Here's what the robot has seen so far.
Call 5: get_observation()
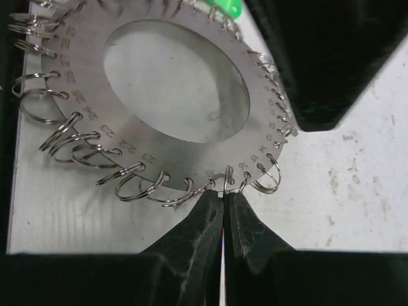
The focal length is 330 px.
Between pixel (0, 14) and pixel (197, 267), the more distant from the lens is pixel (0, 14).
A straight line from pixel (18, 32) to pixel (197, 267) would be 6.2 inches long.
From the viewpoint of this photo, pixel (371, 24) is 2.9 inches away.
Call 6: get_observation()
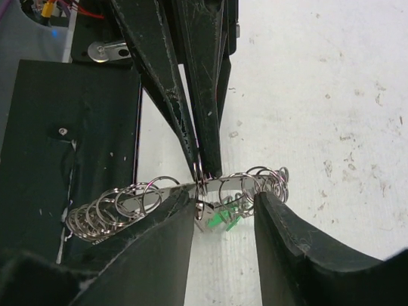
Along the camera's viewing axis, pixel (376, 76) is 17.7 inches out.
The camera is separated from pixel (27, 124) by 14.3 inches.
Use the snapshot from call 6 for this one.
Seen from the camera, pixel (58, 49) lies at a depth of 15.8 inches.
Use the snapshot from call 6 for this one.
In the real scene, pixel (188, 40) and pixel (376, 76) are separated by 15.9 inches, point to point.
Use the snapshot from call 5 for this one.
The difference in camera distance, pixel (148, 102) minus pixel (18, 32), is 1.1 inches.
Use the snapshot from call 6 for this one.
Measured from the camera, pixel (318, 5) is 19.0 inches away.
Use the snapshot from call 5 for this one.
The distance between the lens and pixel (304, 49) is 3.3 inches.
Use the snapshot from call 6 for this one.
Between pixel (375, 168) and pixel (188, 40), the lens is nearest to pixel (188, 40).
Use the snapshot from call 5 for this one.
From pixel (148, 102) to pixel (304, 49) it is 4.9 inches.
